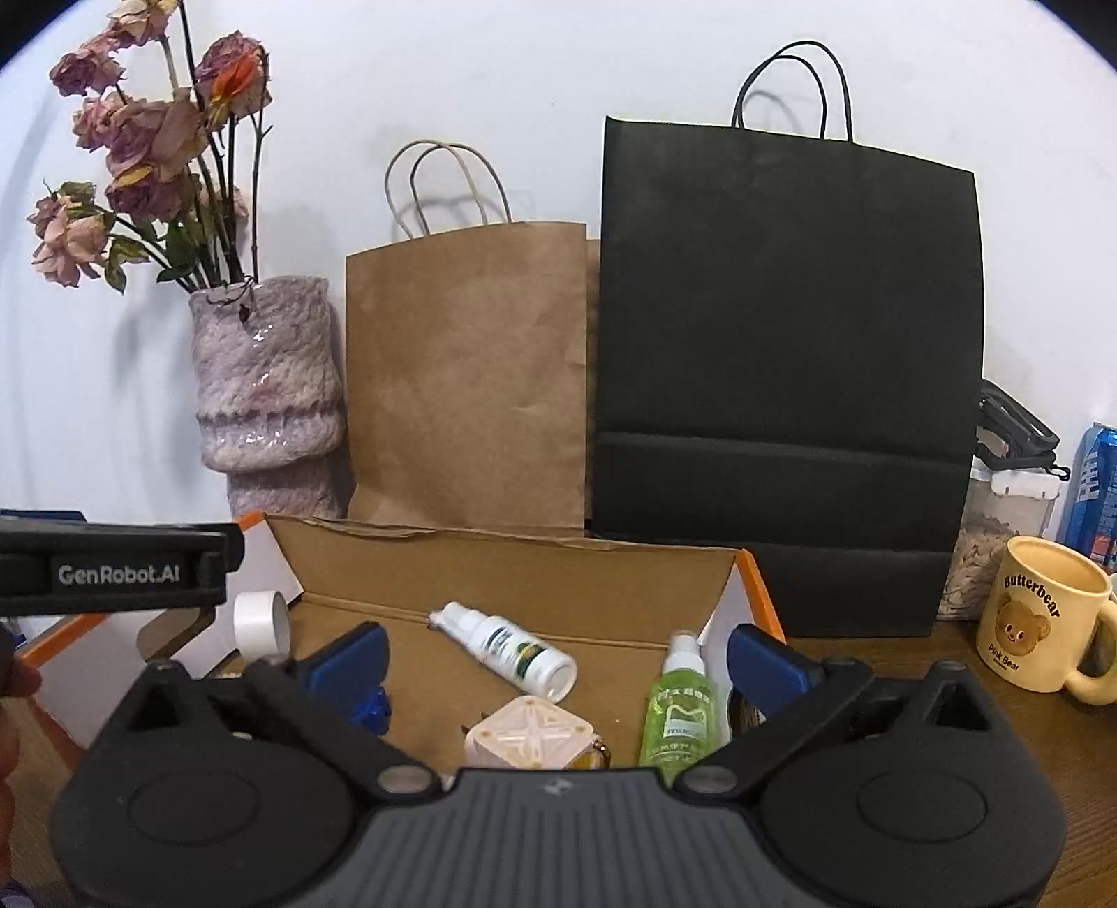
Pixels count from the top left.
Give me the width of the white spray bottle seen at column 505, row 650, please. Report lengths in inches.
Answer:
Approximately 1 inch.
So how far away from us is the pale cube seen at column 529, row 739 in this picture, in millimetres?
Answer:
It's 195 millimetres away.
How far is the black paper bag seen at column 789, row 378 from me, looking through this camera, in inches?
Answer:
It's about 11 inches away.
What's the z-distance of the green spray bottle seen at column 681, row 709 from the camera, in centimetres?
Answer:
Around 21 centimetres.
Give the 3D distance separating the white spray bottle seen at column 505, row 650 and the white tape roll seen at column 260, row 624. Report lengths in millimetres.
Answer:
Roughly 144 millimetres in a straight line.
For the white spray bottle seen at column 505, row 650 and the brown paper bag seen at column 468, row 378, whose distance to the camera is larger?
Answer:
The brown paper bag is more distant.
